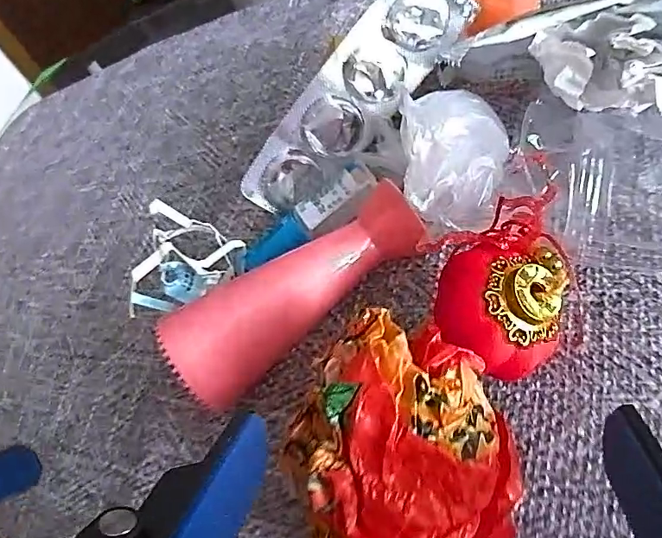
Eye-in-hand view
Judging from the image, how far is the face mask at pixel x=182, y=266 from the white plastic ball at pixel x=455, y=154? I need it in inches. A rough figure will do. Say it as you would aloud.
four inches
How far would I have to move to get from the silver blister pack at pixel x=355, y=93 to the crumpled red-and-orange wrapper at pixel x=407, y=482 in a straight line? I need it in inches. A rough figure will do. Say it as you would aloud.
five inches
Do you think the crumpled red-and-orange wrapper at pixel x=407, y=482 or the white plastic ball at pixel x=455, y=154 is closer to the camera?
the crumpled red-and-orange wrapper
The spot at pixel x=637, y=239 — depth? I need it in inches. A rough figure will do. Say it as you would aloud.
six inches
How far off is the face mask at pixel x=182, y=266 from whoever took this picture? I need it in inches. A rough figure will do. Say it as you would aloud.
seven inches
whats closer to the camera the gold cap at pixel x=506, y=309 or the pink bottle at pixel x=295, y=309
the gold cap
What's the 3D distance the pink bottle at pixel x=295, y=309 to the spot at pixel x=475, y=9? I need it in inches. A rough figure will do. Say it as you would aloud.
five inches
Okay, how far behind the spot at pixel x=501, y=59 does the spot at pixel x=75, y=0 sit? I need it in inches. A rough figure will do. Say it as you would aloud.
sixty-five inches
